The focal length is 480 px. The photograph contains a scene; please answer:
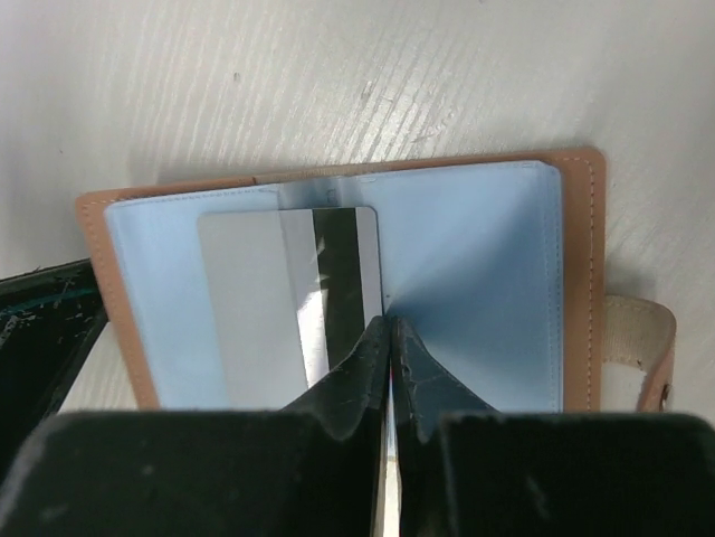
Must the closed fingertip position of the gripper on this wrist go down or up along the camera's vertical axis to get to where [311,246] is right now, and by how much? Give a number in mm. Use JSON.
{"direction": "up", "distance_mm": 24}

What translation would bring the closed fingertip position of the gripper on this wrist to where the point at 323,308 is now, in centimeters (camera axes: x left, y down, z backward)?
(2.0, -0.5, -0.6)

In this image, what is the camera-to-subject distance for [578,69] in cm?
11.9

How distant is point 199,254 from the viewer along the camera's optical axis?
6.35 inches

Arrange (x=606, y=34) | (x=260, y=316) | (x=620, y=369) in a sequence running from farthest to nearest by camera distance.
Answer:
(x=260, y=316)
(x=620, y=369)
(x=606, y=34)

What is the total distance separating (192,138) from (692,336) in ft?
0.539

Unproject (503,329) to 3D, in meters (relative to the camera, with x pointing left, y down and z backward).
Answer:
(-0.043, 0.018, -0.140)

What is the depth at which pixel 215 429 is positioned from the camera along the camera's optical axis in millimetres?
34

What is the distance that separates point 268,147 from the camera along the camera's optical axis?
0.156 m

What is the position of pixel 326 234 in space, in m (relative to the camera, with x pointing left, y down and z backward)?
(0.009, -0.010, -0.147)

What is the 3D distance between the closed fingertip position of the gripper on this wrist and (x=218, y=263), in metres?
0.059

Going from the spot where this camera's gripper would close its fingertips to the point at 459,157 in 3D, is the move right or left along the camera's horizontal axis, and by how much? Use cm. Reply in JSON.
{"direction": "right", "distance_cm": 1.9}

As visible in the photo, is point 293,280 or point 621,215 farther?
point 293,280

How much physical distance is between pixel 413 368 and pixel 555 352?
6.1cm

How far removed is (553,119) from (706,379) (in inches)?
3.35

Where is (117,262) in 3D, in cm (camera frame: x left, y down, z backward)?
(8.1, -0.2, -16.9)

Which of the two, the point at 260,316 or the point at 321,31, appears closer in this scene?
the point at 321,31

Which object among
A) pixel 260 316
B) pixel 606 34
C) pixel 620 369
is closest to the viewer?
pixel 606 34

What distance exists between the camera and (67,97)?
178 mm

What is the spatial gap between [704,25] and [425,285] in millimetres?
95

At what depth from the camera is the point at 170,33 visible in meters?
0.156

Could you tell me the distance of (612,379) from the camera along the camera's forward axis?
13.7cm

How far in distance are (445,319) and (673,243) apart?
6.5 cm

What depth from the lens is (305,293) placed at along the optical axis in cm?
15.5

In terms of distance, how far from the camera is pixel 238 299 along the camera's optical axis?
16.2cm

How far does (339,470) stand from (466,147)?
0.108 meters

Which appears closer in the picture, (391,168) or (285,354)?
(391,168)
